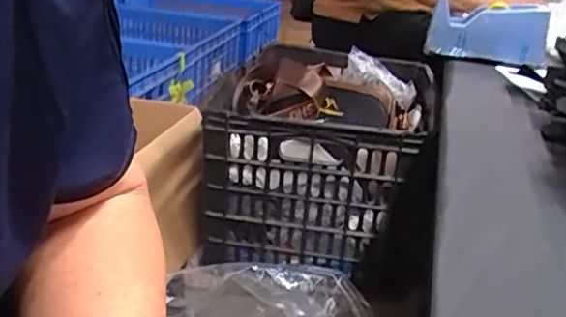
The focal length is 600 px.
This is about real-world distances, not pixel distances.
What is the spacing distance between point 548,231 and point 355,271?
446mm

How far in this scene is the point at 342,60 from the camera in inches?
44.83

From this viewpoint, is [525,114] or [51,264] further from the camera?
[525,114]

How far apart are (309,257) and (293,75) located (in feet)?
0.934

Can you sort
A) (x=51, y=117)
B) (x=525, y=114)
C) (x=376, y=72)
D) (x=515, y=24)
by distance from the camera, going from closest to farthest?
(x=51, y=117) < (x=525, y=114) < (x=515, y=24) < (x=376, y=72)

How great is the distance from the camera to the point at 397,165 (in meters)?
0.820

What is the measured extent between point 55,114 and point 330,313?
0.668 metres

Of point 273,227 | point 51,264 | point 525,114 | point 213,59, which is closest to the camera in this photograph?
point 51,264

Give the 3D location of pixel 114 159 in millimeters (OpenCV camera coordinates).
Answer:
(-86, 1, 308)

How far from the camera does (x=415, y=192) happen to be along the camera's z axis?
2.691 ft

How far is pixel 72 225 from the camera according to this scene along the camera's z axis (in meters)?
0.322

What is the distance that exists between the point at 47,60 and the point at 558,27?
1347 millimetres

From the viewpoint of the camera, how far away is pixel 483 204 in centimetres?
54.4

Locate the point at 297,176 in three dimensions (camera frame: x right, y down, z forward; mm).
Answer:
(21, 26, 854)

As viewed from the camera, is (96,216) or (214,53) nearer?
(96,216)

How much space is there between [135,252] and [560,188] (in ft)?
1.397

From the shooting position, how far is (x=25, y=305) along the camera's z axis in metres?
0.300

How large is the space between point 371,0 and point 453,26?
45.9cm

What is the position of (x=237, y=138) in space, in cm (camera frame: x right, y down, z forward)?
(-6.5, -2.8, 84.9)

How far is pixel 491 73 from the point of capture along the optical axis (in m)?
0.946

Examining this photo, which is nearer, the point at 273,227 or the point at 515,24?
the point at 273,227

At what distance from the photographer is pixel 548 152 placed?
2.137 feet

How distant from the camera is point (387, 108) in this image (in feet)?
2.995
